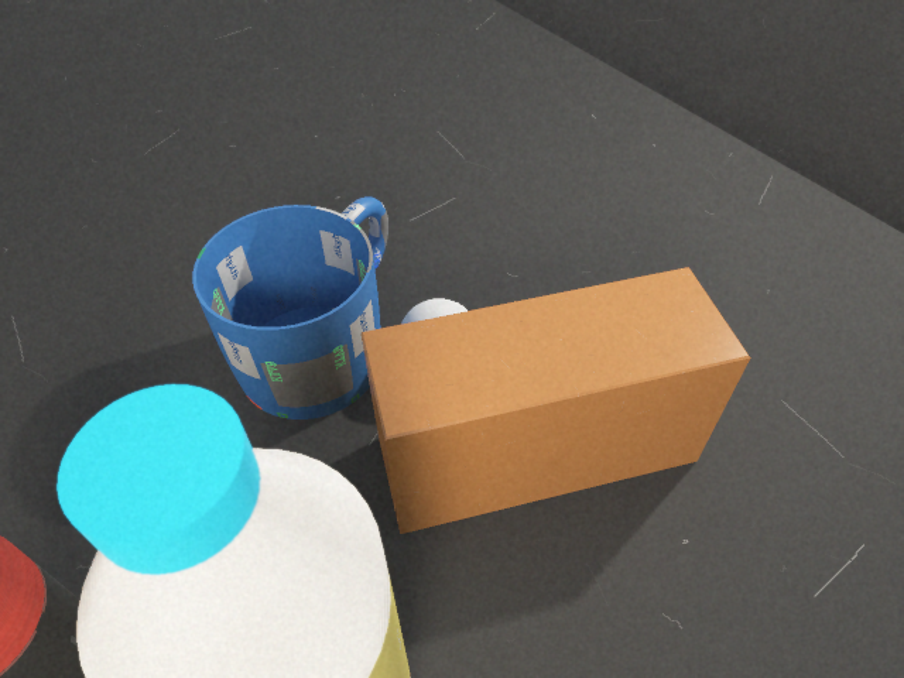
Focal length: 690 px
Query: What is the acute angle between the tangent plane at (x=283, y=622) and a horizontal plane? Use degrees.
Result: 59 degrees.
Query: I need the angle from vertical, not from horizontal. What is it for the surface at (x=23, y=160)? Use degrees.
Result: 90 degrees.
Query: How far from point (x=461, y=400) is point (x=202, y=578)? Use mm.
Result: 132 mm.
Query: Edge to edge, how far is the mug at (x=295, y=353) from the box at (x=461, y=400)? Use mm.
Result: 22 mm.
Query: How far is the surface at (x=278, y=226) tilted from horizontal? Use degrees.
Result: 90 degrees.
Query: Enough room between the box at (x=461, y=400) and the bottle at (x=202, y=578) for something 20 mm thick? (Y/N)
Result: Y.
